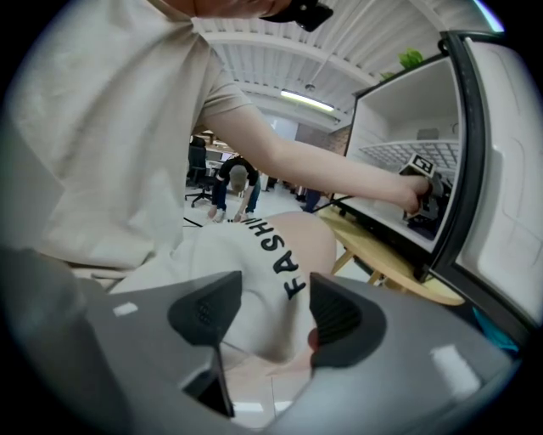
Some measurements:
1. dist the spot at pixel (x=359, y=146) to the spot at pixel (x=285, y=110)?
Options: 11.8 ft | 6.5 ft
11.8 ft
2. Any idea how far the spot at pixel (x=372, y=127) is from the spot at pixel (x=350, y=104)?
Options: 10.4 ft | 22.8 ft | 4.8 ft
10.4 ft
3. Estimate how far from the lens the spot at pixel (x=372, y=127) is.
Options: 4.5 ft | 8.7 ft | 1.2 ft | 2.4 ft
1.2 ft
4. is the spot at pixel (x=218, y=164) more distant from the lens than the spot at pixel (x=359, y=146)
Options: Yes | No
Yes
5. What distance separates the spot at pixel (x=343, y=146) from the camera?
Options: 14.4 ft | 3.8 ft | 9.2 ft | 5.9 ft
9.2 ft
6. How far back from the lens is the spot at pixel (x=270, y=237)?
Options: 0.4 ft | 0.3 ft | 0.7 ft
0.4 ft
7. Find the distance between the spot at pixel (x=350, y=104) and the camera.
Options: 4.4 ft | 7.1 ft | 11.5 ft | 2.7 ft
7.1 ft
